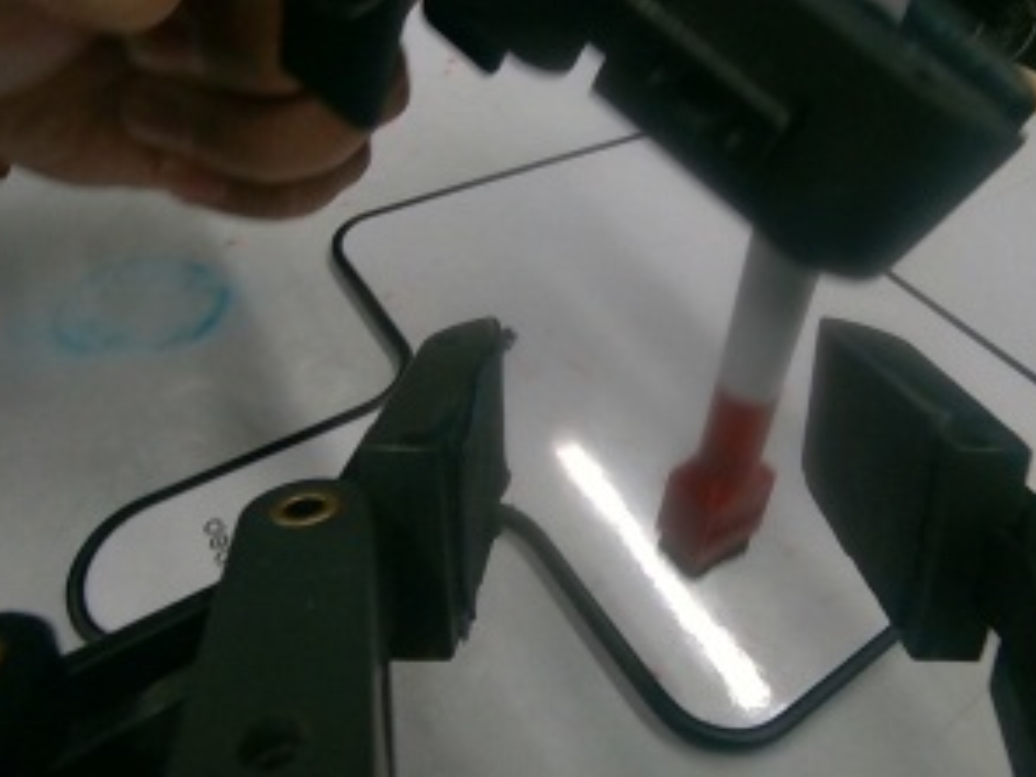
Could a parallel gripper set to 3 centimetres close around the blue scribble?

no

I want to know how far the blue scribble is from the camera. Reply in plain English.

Looking through the camera, the blue scribble is about 22.9 centimetres away.

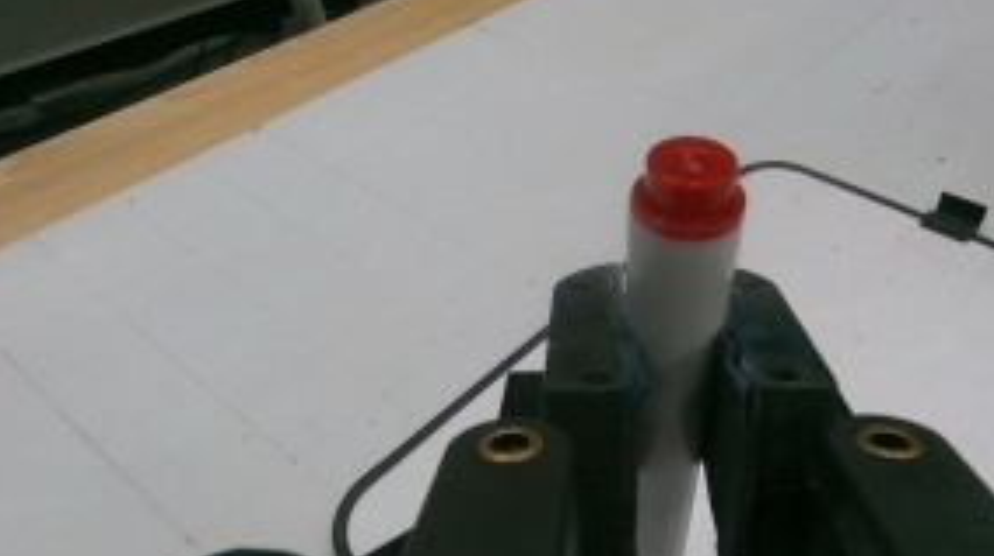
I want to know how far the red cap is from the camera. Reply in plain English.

Looking through the camera, the red cap is about 8.0 centimetres away.

